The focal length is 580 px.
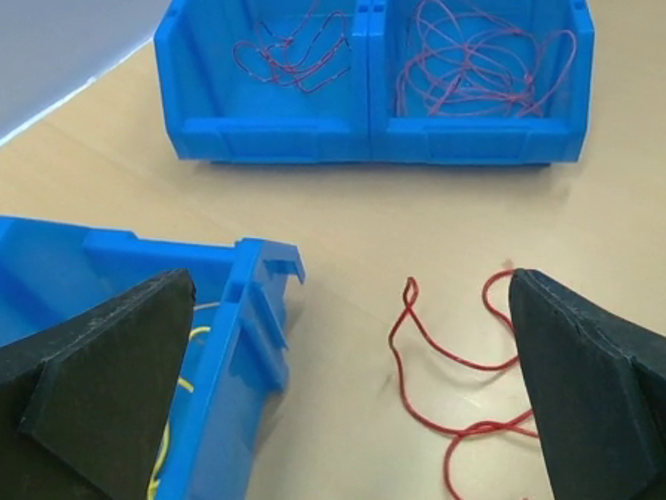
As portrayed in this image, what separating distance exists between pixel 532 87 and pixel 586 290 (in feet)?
0.644

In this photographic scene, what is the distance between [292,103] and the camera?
51.4cm

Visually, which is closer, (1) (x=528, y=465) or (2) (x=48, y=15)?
(1) (x=528, y=465)

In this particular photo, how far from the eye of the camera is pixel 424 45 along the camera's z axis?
532 millimetres

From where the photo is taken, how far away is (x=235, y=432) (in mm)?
308

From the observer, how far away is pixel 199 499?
26.6 centimetres

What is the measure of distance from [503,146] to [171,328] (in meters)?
0.324

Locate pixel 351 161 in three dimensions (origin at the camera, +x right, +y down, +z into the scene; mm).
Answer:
(15, -72, 467)

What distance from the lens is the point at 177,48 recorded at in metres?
0.422

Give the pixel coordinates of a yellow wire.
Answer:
[162,451]

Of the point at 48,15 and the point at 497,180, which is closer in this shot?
the point at 497,180

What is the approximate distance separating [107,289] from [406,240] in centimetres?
20.9

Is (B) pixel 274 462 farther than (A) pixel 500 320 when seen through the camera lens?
No

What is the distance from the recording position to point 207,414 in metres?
0.247

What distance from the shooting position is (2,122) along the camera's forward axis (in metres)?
0.531

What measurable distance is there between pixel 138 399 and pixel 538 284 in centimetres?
8.8

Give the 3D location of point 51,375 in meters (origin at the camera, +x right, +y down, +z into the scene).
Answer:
(-0.042, 0.019, 0.090)

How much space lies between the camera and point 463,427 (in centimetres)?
33.9
